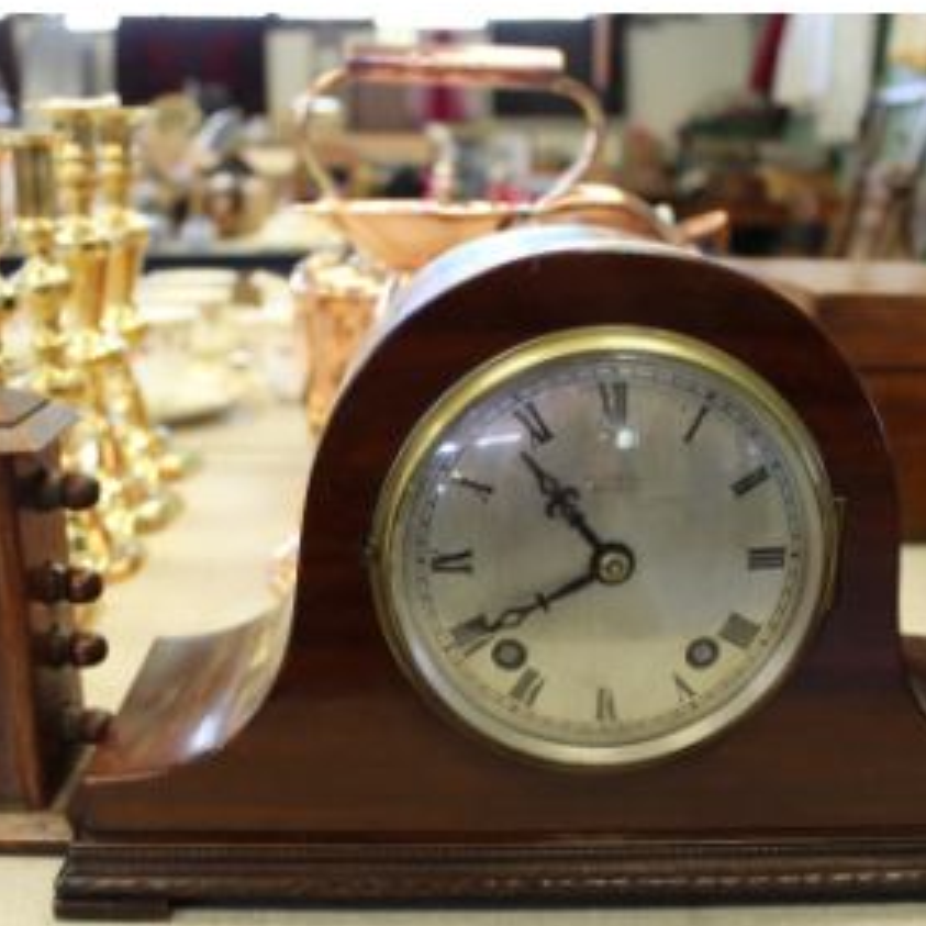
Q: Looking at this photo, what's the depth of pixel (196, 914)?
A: It's 79.5 centimeters away.
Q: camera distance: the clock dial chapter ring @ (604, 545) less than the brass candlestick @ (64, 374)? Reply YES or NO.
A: YES
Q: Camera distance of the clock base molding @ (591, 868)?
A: Around 79.6 centimeters.
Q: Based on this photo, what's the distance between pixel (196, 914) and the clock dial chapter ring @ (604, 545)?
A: That's roughly 20.9 centimeters.
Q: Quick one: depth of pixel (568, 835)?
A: 79.8 centimeters from the camera.
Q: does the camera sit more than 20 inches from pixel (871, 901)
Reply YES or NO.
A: YES
